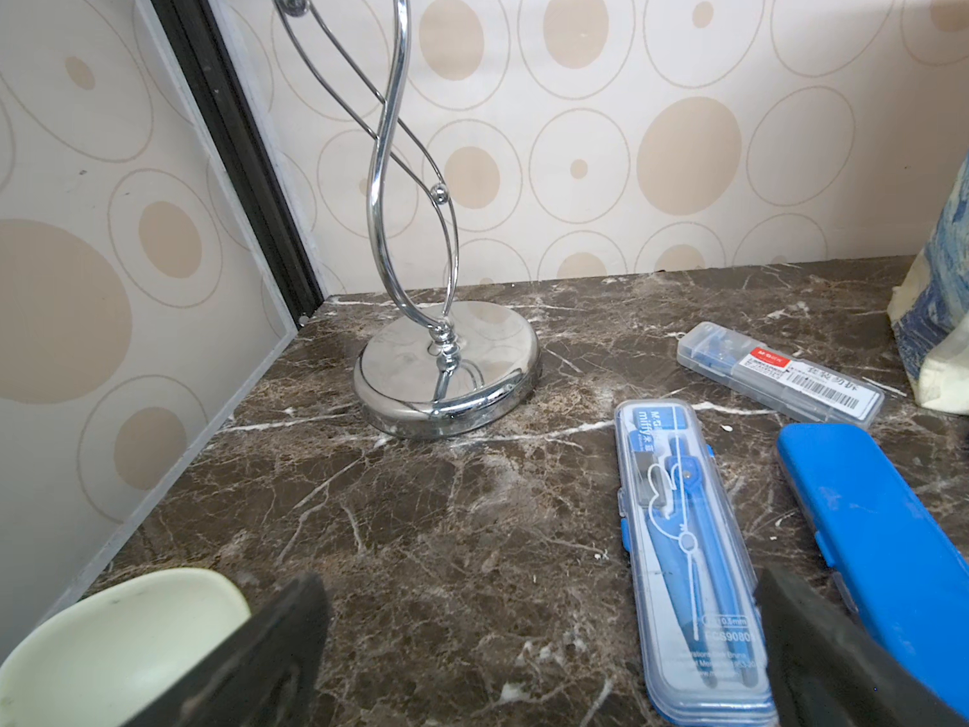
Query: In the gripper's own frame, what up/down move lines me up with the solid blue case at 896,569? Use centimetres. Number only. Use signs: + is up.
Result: -7.4
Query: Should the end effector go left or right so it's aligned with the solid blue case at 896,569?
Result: right
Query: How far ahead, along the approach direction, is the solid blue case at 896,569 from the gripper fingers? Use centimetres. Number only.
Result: 6.3
